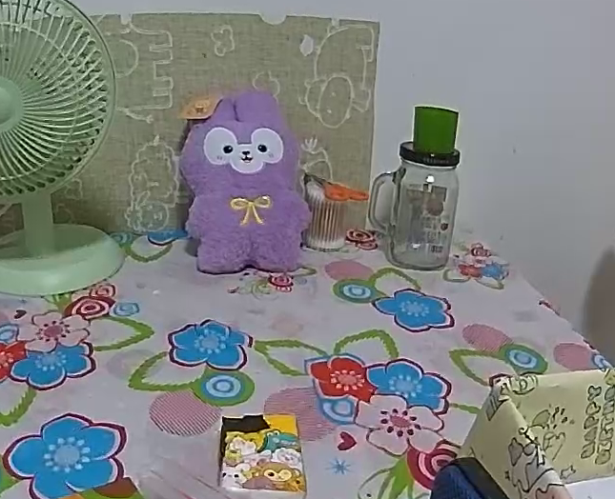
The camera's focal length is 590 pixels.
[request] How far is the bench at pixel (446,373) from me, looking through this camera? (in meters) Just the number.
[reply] 0.492
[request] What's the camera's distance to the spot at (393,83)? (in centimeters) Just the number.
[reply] 75.6
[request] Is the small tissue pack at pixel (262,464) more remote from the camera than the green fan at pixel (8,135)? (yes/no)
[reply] no
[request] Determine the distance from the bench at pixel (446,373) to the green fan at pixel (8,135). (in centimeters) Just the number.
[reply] 43.5
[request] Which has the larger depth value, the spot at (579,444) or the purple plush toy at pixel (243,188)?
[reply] purple plush toy at pixel (243,188)
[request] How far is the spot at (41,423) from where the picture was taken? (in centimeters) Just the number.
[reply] 38.0
